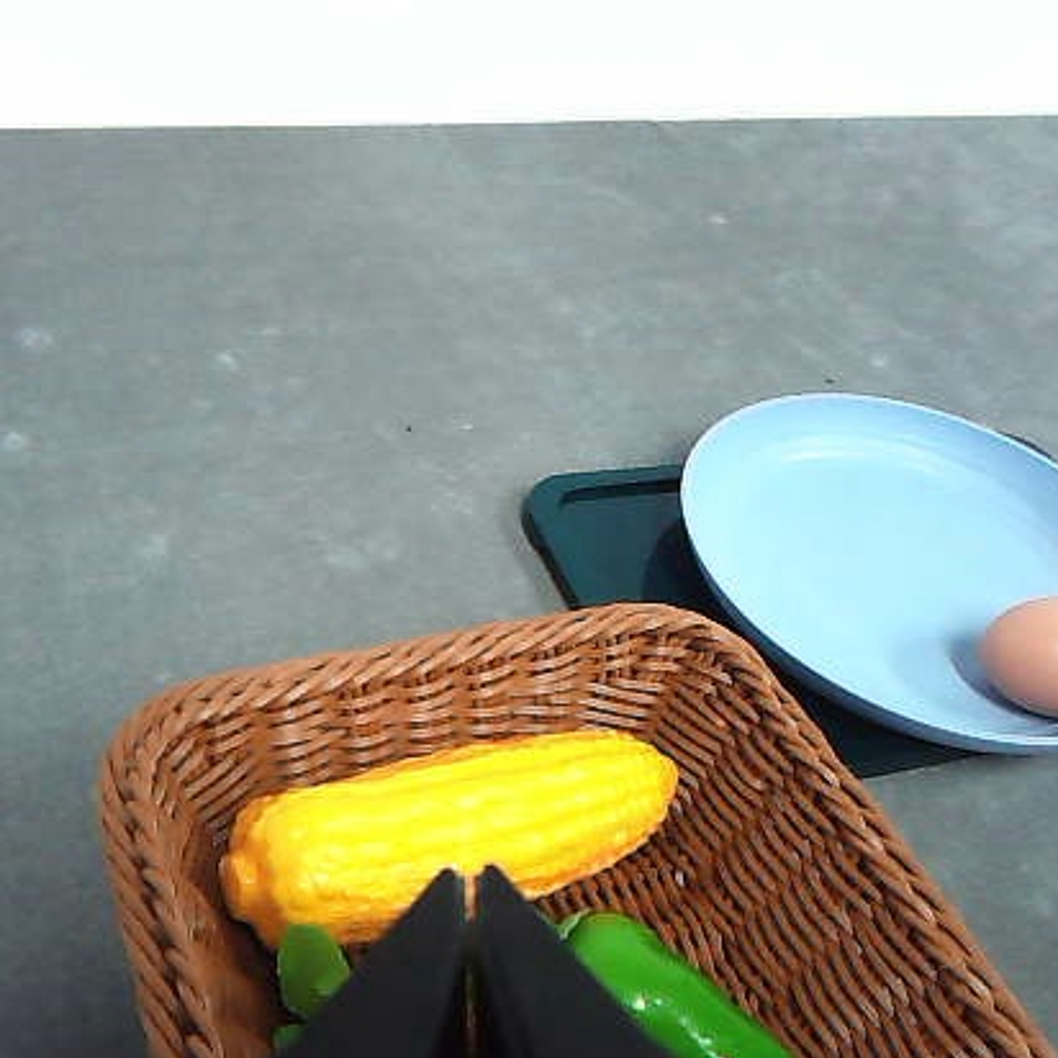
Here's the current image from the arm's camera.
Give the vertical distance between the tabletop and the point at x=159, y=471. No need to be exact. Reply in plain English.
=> Its height is 0 cm.
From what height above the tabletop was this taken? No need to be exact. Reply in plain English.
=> The camera is at 31 cm.
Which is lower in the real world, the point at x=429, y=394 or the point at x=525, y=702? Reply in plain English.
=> The point at x=429, y=394 is lower.
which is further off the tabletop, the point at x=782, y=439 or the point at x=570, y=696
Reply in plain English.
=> It's the point at x=570, y=696.
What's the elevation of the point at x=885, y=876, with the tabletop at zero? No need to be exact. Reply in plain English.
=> Its height is 6 cm.
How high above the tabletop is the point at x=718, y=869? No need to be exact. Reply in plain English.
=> Its height is 2 cm.
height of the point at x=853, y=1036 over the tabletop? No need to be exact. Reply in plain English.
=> Its height is 3 cm.
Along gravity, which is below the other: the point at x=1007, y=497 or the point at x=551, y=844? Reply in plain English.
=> It's the point at x=1007, y=497.
